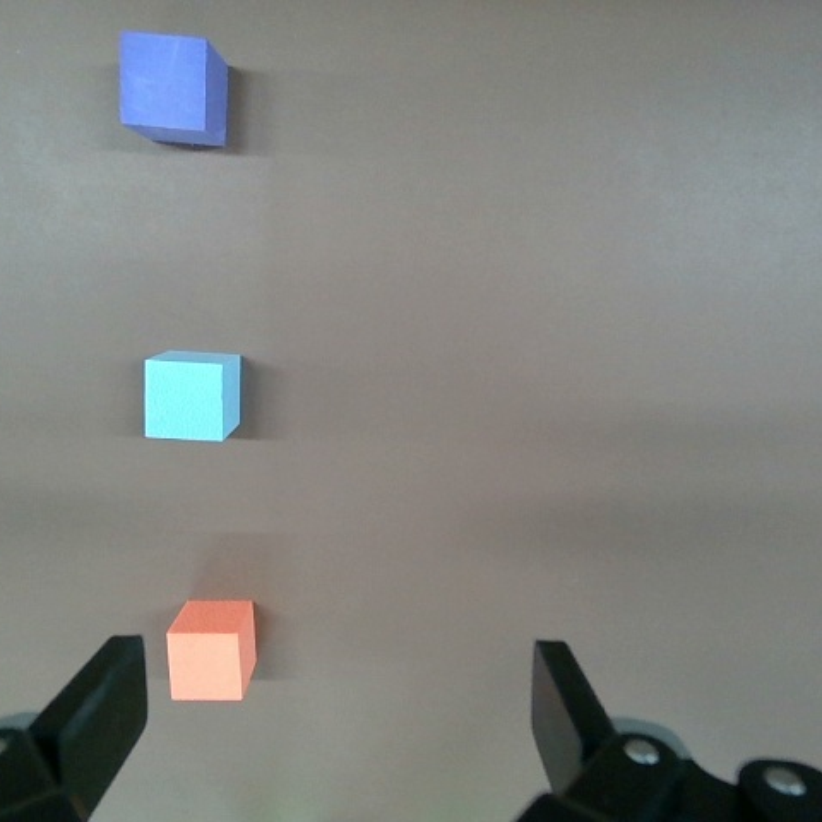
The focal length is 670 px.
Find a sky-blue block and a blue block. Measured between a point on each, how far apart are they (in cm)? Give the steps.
Sky-blue block: at (192, 389), depth ≈ 49.8 cm
Blue block: at (173, 76), depth ≈ 45.5 cm
Offset in the image plane ≈ 21.5 cm
Depth offset = 49.8 - 45.5 = 4.3 cm
Distance = sqrt(offset in the image plane^2 + depth offset^2) = sqrt(21.5^2 + 4.3^2) = 21.9 cm
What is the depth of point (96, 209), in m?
0.531
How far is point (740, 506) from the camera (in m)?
0.585
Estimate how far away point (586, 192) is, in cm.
53.0
